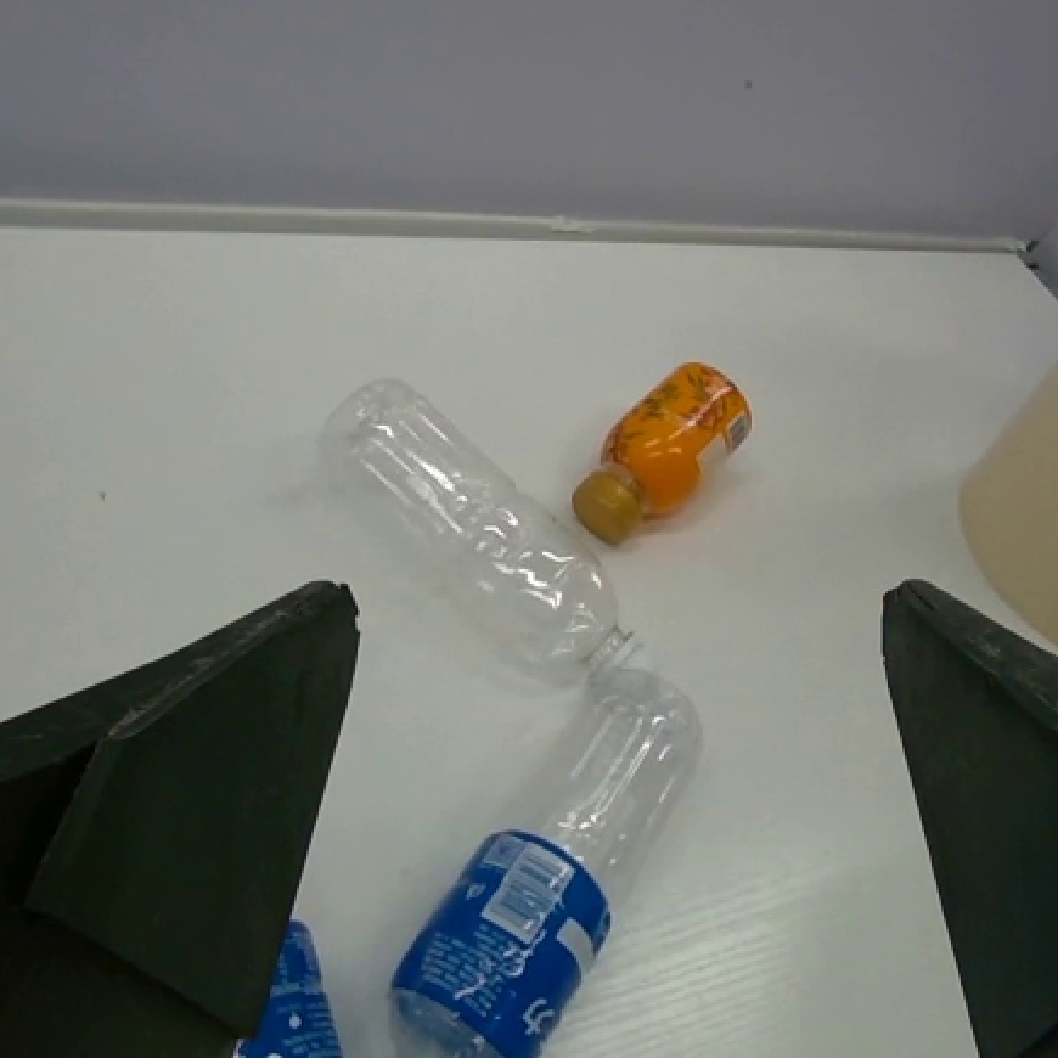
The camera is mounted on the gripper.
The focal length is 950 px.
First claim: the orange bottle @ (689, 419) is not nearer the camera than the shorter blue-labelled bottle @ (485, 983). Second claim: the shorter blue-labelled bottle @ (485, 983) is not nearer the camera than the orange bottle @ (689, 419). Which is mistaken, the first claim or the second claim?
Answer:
The second claim.
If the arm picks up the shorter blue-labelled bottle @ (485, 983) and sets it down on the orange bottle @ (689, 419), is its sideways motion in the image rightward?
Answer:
Yes.
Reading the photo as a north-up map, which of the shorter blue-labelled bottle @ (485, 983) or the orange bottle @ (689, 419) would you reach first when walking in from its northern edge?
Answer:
The orange bottle.
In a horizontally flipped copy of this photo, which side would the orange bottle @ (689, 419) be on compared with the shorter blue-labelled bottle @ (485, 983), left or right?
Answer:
Left.
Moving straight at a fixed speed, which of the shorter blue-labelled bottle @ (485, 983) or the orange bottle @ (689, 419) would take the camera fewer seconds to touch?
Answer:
The shorter blue-labelled bottle.
